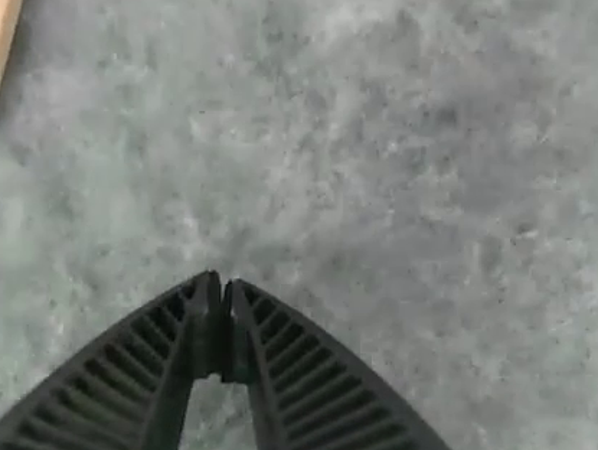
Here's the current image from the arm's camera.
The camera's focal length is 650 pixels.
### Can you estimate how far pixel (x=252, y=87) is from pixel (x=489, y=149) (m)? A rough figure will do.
0.06

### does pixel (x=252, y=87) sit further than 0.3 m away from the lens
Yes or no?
No.

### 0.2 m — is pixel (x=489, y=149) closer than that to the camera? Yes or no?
Yes.

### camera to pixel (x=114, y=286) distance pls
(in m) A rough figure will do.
0.13

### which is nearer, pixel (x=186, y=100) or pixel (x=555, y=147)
pixel (x=186, y=100)

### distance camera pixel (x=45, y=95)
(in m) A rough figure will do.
0.13

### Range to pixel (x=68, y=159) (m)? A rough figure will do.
0.13

